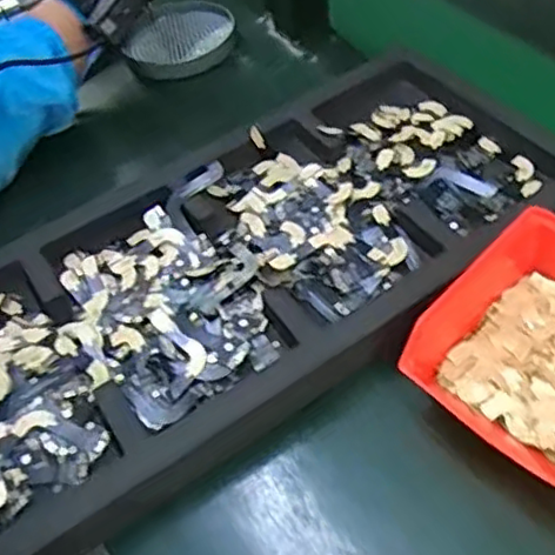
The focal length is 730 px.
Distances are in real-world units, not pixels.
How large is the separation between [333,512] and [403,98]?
349mm

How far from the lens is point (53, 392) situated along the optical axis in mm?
465

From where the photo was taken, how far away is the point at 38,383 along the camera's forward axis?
469 mm

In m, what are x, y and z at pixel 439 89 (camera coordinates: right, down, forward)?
(0.138, -0.160, 0.609)

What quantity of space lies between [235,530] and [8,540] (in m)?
0.116

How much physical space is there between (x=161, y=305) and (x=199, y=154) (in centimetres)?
13.1

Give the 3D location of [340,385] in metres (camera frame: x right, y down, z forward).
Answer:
(0.038, 0.064, 0.452)

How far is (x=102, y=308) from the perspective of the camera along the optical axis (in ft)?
1.638

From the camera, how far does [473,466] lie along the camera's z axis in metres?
0.411

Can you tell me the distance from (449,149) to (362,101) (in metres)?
0.090

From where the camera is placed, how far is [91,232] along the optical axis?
21.23 inches

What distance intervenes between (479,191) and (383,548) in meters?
0.256

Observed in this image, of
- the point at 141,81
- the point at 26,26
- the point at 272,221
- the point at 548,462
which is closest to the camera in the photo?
the point at 548,462

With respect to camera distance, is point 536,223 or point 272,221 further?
point 272,221

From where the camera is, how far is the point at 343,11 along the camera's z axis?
26.02 inches

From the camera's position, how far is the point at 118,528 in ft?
1.347

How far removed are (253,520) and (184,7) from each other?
0.542m

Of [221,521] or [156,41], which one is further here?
[156,41]

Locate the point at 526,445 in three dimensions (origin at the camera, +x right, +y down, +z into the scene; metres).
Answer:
(0.135, 0.090, 0.407)

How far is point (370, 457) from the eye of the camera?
425 mm

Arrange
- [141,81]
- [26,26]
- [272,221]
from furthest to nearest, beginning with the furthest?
[141,81] > [26,26] > [272,221]

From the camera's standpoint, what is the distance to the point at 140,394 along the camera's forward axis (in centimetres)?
45.6

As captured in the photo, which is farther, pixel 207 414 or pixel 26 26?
pixel 26 26
